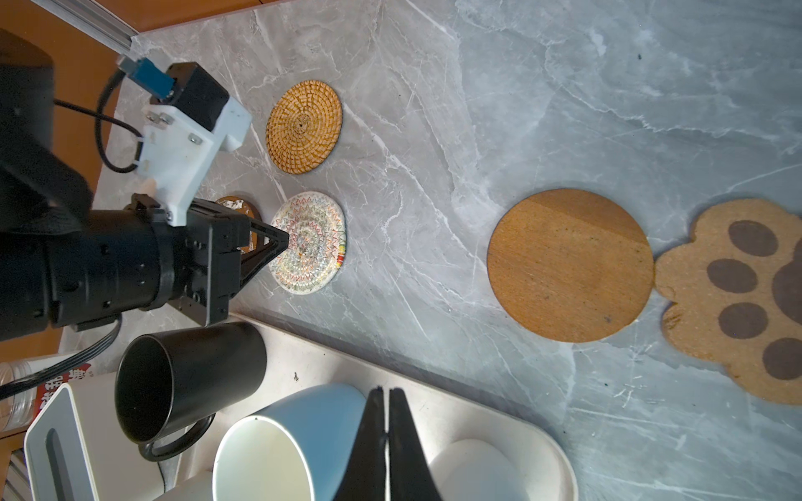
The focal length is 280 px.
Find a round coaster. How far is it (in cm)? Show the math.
Pixel: (305, 122)
Edges: (277, 166), (330, 87)
Apparent size = √((330 - 277)² + (166 - 87)²) = 95 px
True size ≈ 10.7 cm
Distance = focal length × true size / apparent size = 280 × 10.7 / 95 = 31.5 cm
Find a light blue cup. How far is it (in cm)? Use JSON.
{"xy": [307, 421], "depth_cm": 18.9}
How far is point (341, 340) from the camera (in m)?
0.286
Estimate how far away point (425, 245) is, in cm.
26.4
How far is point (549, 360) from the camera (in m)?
0.219
